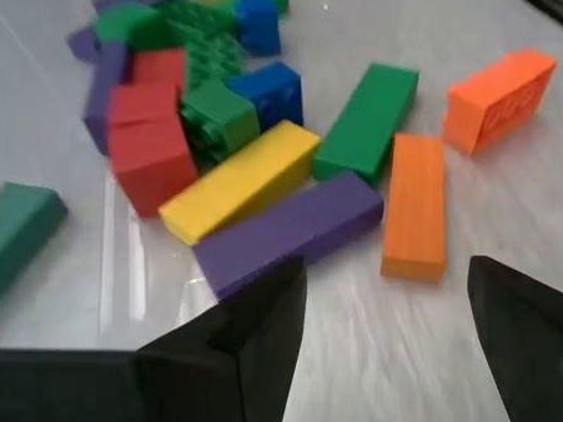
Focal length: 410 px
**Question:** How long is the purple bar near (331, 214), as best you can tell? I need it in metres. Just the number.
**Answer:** 0.08

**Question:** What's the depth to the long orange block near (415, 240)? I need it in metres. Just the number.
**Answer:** 0.16

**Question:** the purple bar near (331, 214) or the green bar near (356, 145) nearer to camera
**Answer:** purple bar

